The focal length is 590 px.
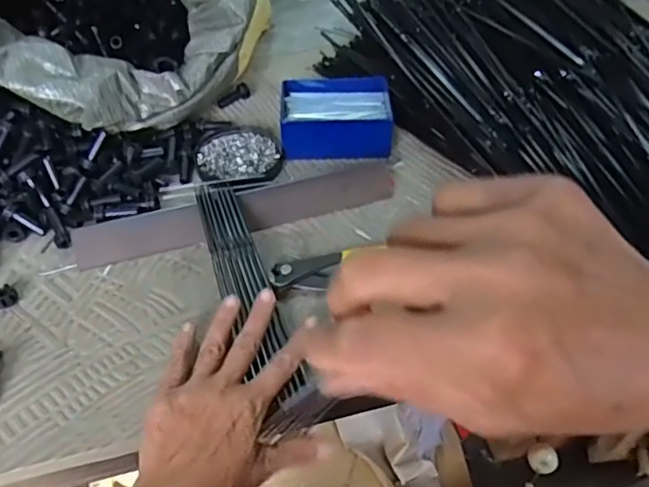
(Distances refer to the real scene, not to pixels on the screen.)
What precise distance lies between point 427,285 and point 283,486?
38.87 inches

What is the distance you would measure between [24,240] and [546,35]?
1.744 feet

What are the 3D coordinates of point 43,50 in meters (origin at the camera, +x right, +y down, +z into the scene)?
(-0.257, -0.176, 0.534)

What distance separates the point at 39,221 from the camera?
52.3 cm

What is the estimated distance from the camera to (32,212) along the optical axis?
0.52 meters

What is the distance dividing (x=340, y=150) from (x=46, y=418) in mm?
355

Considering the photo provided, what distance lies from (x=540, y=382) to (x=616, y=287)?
0.128 feet

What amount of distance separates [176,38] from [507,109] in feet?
1.25

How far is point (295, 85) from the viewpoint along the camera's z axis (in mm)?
626

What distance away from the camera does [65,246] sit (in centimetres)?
51.0

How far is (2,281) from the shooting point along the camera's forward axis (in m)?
0.49

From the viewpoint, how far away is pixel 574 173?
51.8 cm

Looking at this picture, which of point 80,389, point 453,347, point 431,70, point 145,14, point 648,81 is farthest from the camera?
point 145,14

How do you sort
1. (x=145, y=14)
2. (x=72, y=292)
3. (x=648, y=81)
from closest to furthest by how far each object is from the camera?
(x=72, y=292)
(x=648, y=81)
(x=145, y=14)

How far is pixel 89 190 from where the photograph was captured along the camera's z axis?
54.0 centimetres

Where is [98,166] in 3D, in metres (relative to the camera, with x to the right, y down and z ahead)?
(-0.212, -0.072, 0.551)

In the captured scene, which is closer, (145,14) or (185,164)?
(185,164)

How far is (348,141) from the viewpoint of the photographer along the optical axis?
1.944ft

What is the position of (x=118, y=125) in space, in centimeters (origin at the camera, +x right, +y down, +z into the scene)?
(-20.1, -11.5, 57.3)

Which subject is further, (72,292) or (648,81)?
(648,81)

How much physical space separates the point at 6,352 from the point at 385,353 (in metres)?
0.37

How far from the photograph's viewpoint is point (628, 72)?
54.3 cm

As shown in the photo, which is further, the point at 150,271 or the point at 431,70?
the point at 431,70
